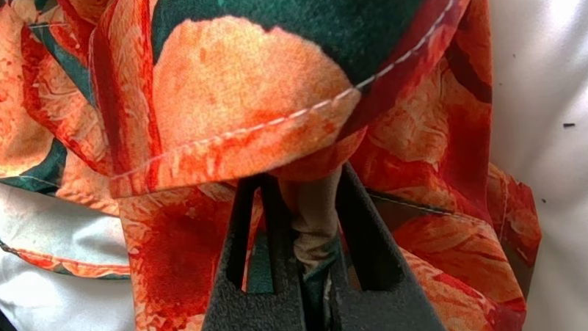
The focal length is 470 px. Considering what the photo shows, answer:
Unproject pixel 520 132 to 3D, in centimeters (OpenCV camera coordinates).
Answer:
(8.8, -1.3, 19.1)

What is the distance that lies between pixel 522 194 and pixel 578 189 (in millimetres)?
19

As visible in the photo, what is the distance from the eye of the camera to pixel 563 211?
0.626 ft

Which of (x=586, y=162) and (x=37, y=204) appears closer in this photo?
(x=586, y=162)

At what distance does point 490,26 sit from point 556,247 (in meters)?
0.091

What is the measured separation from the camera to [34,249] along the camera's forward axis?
0.221 meters

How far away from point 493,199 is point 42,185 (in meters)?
0.198

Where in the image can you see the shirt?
[254, 82]

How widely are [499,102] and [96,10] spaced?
0.167 m

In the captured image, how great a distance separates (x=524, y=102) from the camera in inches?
7.39

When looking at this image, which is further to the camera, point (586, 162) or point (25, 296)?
point (25, 296)

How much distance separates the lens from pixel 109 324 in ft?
0.773

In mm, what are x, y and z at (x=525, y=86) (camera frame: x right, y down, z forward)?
(88, -30, 187)

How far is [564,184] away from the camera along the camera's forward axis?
18.9 centimetres

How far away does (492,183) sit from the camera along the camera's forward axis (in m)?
0.189

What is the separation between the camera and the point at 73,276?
0.233 meters

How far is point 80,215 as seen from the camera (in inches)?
8.79
